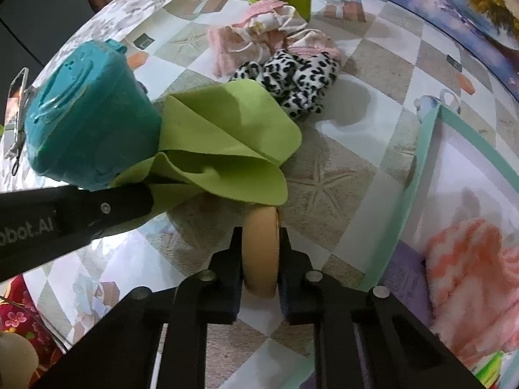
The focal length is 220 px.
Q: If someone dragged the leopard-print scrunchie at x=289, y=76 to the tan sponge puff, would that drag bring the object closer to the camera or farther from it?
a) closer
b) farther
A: a)
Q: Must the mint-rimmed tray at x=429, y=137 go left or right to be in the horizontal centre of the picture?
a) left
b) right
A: a)
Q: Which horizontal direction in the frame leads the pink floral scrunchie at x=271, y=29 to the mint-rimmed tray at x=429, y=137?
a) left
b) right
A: b)
